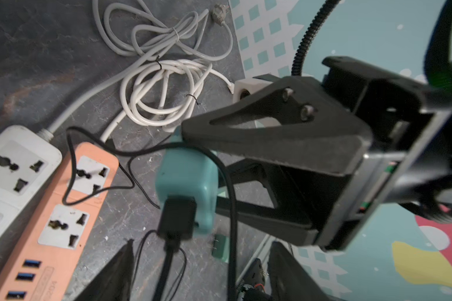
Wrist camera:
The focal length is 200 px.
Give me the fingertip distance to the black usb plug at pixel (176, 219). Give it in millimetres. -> Around 30 mm
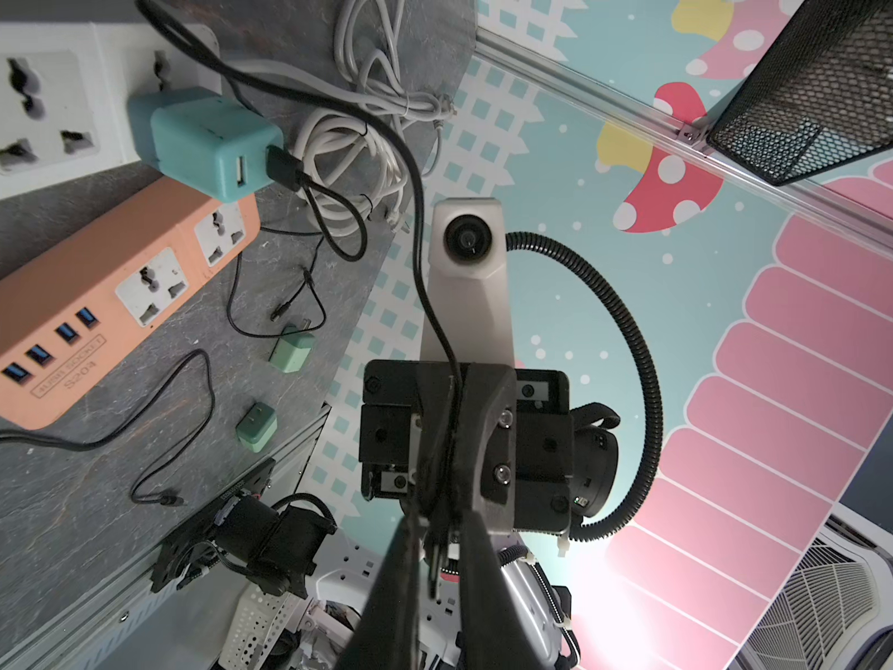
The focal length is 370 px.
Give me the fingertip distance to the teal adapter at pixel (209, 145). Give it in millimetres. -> Around 156 mm
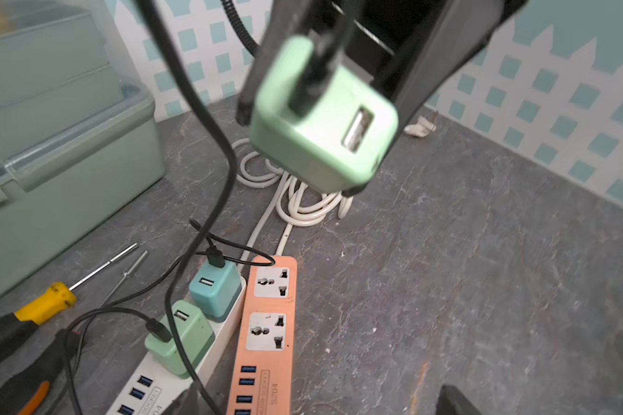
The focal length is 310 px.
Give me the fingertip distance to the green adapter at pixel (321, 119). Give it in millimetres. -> Around 82 mm
